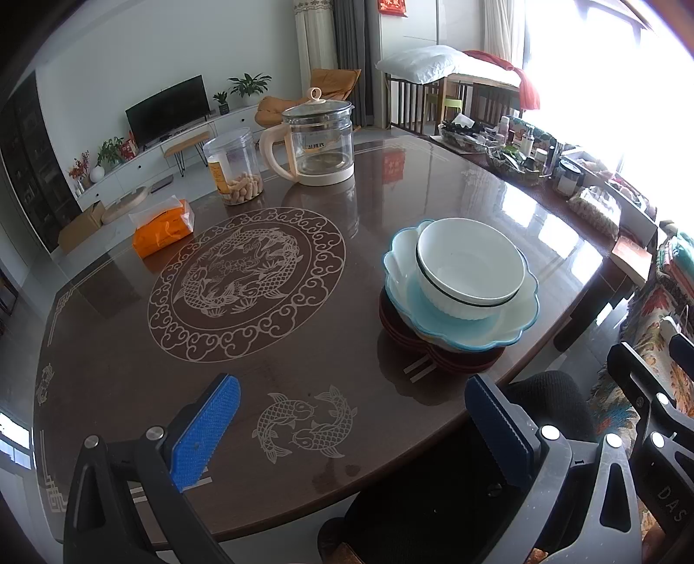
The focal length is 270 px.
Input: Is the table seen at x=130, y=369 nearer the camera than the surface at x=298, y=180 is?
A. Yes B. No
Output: A.
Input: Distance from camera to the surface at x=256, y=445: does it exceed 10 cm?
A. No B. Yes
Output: B.
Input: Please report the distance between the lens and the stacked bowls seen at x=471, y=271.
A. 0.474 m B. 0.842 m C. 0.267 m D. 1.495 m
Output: C.
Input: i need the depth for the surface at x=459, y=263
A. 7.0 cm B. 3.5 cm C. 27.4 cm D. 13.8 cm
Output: C.
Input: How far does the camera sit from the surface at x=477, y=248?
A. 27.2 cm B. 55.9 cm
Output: A.
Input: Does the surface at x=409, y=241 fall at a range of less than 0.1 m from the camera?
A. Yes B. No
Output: B.
